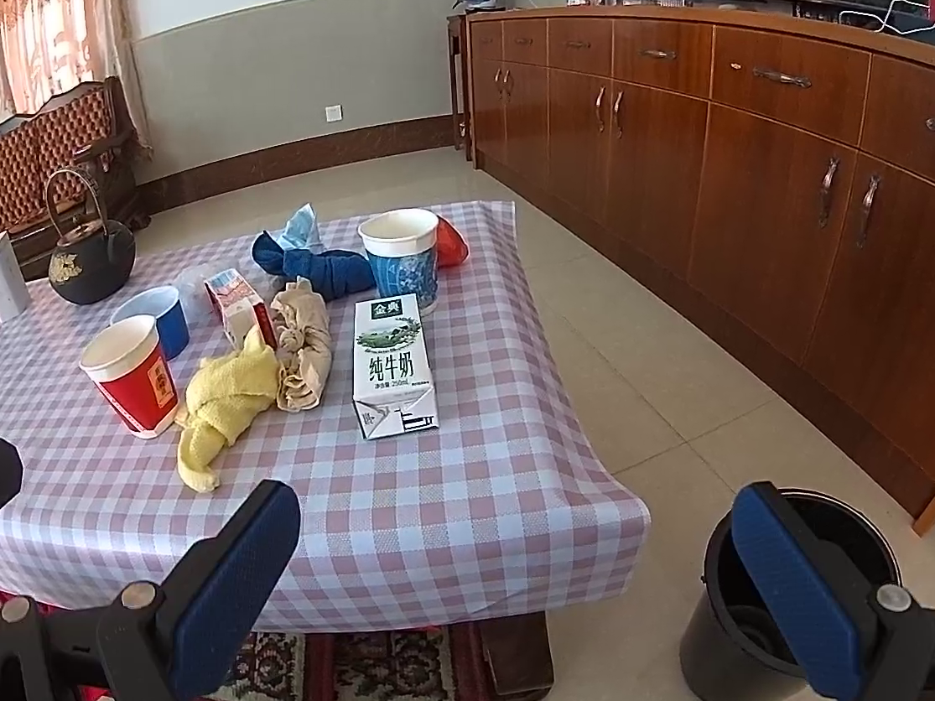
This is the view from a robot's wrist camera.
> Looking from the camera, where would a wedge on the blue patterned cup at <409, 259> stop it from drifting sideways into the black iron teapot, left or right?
left
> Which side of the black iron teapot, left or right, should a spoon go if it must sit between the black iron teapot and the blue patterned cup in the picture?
right
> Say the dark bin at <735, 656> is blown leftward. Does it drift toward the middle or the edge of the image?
the middle
